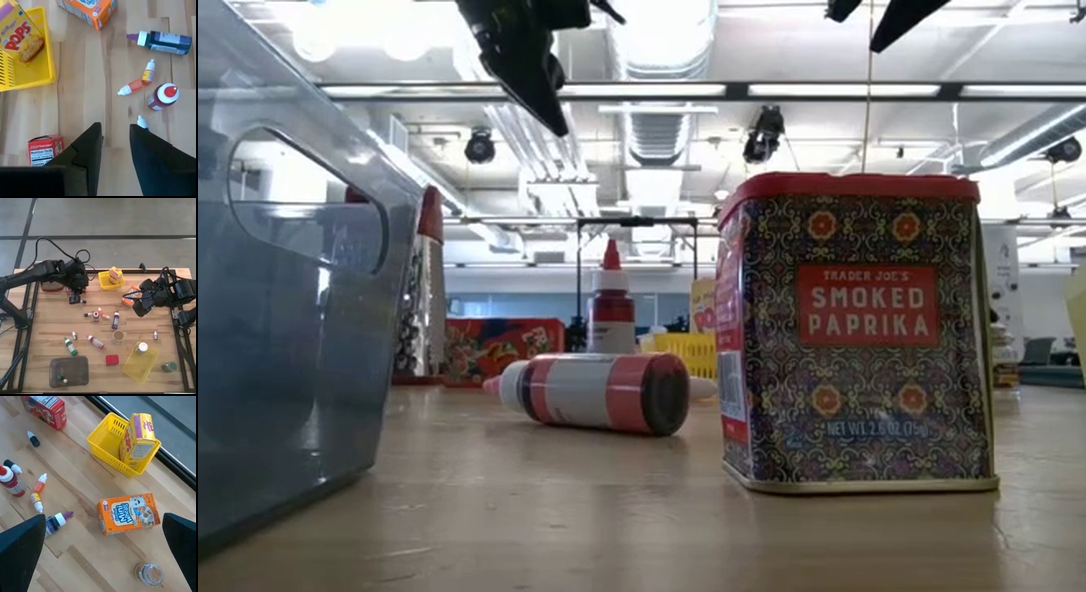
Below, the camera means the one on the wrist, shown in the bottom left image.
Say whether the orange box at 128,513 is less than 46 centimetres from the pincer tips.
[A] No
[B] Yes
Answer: B
